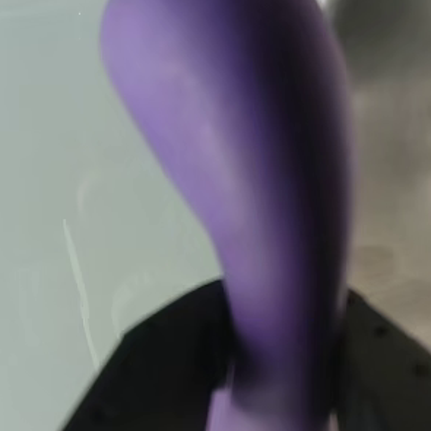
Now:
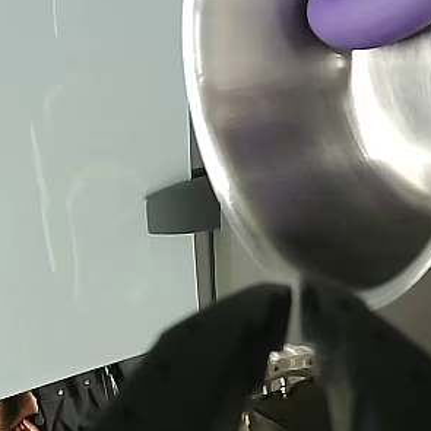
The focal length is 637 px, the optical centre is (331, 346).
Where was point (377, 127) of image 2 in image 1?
out of view
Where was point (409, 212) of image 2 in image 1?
out of view
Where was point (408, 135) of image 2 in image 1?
out of view
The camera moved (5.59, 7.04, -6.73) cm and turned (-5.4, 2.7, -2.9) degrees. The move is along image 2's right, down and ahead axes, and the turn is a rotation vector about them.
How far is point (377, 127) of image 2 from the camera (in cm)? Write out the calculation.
Match in image 1: out of view, so can't triangulate
Depth by eye ≈ 32.7 cm
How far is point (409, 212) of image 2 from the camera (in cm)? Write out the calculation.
Match in image 1: out of view, so can't triangulate
Depth by eye ≈ 31.0 cm
